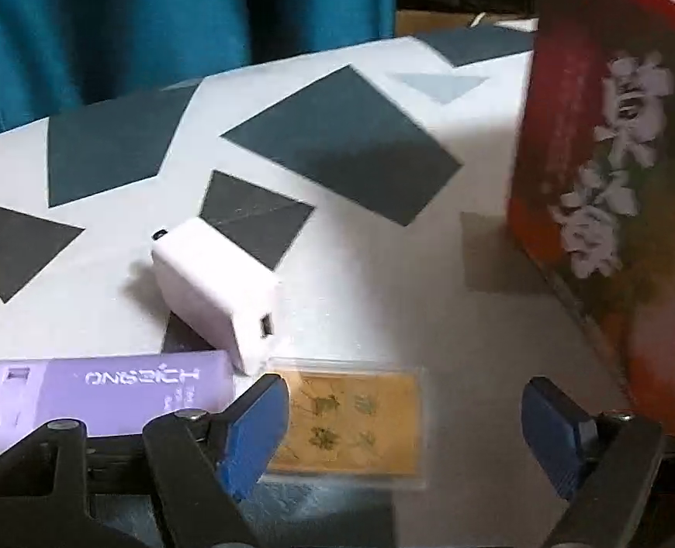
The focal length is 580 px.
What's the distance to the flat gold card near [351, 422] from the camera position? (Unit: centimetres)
18.4
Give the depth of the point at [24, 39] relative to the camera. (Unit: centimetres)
31.9
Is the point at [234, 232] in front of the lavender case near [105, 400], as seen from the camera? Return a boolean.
false
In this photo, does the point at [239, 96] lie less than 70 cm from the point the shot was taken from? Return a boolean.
true
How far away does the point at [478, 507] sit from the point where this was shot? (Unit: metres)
0.161
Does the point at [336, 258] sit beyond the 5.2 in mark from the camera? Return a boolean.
true
